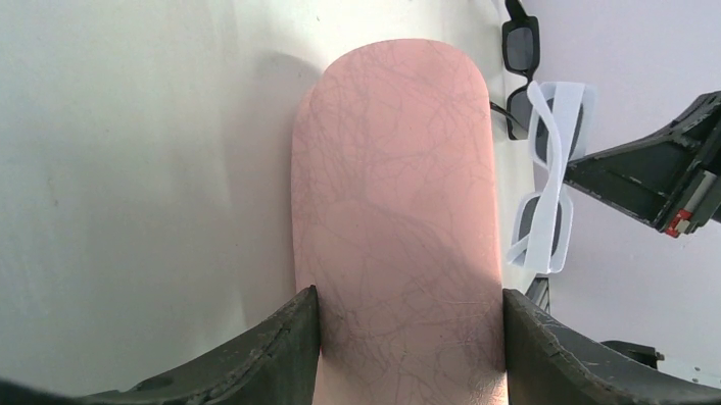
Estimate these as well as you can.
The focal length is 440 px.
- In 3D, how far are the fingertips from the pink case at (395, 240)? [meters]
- 0.029 m from the fingertips.
